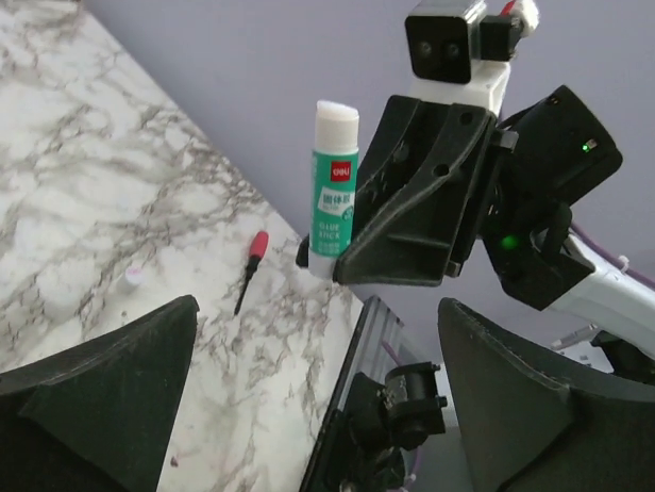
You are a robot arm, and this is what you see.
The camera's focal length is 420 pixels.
<question>depth of the spot at 417,341
(in cm)</question>
<answer>~85.9 cm.</answer>
<question>Tell me how far it is between the spot at 47,362 and the red-handled screwdriver at 247,273. (in cm)</question>
<answer>~52.2 cm.</answer>
<question>How far apart are the spot at 179,107 and the spot at 79,208 in real space, point to point? (in cm)</question>
<answer>~35.2 cm.</answer>
<question>Order the spot at 179,107 and the red-handled screwdriver at 247,273 by distance to the camera: which is closest?</question>
<answer>The red-handled screwdriver at 247,273.</answer>
<question>Estimate the camera's range to the spot at 467,390. (in cm)</question>
<answer>~11.4 cm.</answer>
<question>Give the depth of the spot at 47,362 relative to the camera. (in cm)</question>
<answer>~8.9 cm.</answer>
<question>What's the distance from my viewpoint to the spot at 79,208? (in cm)</question>
<answer>~47.1 cm.</answer>
<question>Depth to the spot at 36,244, please. (in cm)</question>
<answer>~41.3 cm.</answer>
